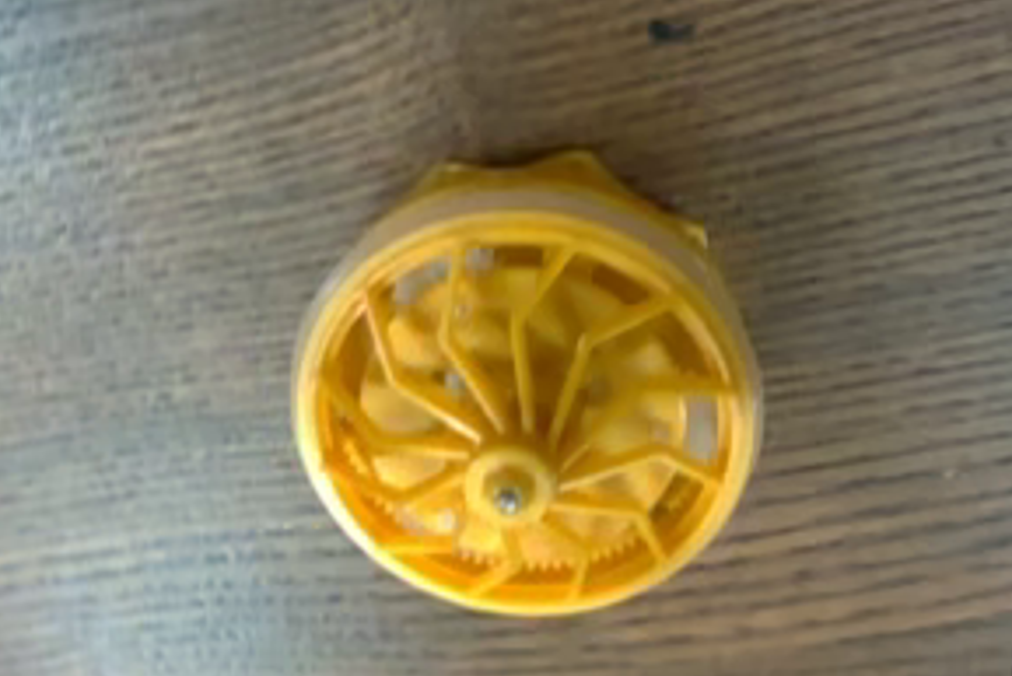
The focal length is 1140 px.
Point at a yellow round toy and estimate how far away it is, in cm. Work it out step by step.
Location: (523, 366)
Edges: (344, 265), (726, 520)
Size in the image = sqrt((726 - 344)**2 + (520 - 265)**2) = 459 px
Physical size ~ 5.0 cm
Depth = focal length * physical size / size in the image = 1140 * 5.0 / 459 = 12.4 cm
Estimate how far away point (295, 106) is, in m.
0.14
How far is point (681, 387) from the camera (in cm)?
11.8
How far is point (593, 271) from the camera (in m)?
0.12
